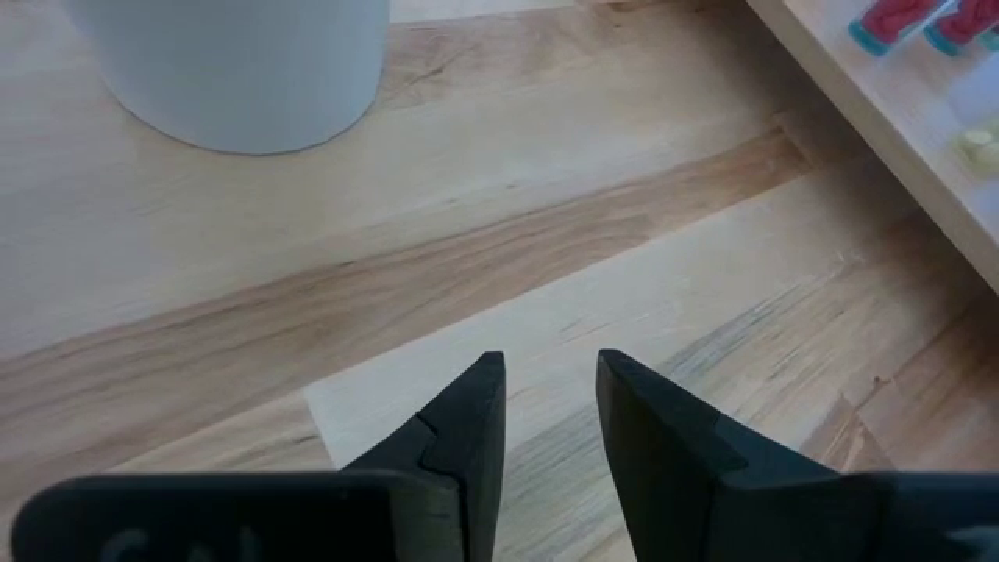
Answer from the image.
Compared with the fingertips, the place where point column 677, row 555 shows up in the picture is lower.
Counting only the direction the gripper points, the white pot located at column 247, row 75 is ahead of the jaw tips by 48 mm.
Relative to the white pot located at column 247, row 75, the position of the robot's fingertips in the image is lower.
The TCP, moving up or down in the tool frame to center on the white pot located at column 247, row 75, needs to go 62 mm up.
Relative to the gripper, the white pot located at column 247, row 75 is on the left.
